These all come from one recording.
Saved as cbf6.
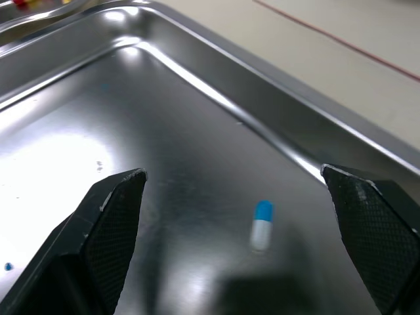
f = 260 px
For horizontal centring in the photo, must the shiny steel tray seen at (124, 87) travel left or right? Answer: right
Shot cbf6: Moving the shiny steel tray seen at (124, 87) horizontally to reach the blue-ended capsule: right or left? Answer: right
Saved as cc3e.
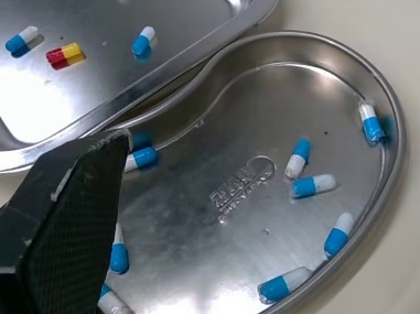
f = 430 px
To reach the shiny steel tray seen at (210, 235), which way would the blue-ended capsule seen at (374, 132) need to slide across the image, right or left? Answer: left
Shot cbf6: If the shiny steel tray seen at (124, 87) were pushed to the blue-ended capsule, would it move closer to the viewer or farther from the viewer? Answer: closer
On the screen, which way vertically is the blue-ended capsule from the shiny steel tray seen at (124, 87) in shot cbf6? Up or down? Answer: down
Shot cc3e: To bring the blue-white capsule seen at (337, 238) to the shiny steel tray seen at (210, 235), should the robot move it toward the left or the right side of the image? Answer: left
